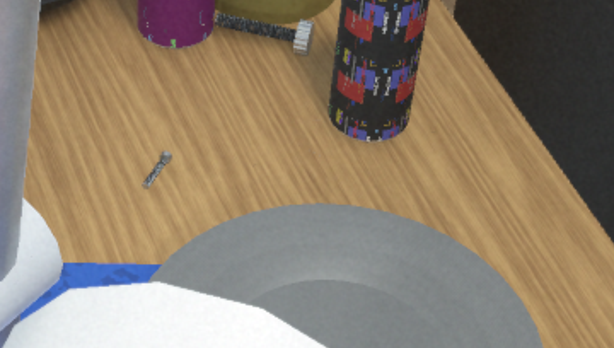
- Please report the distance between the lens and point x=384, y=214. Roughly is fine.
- 38 inches.
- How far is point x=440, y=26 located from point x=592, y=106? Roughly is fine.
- 8 inches.
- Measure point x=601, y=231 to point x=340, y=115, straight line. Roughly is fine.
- 7 inches.
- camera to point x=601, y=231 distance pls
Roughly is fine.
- 40 inches.
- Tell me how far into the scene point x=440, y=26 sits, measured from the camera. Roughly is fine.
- 45 inches.
